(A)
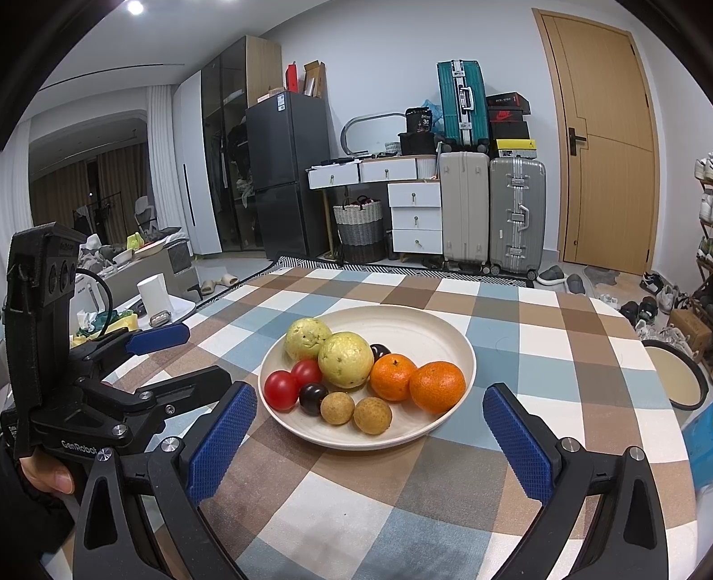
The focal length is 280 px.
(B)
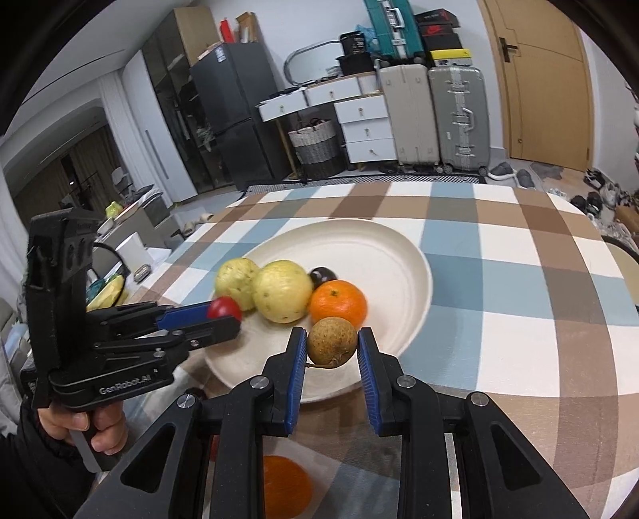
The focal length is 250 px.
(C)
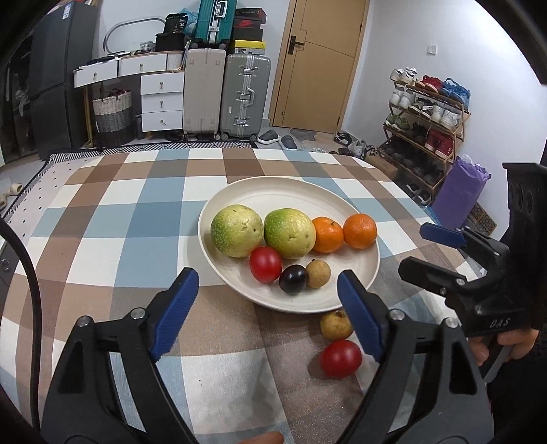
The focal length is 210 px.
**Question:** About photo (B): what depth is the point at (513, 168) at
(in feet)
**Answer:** About 5.4 ft

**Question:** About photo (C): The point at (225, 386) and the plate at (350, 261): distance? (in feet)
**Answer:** About 0.7 ft

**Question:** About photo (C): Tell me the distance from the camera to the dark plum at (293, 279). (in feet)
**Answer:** About 0.6 ft

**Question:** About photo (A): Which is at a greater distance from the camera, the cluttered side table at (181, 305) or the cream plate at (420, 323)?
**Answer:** The cluttered side table

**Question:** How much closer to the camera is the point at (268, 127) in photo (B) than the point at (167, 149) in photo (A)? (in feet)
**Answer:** 2.9 ft

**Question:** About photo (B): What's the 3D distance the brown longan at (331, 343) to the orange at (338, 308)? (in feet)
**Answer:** About 0.2 ft

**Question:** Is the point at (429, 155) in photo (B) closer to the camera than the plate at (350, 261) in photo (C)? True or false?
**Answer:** False

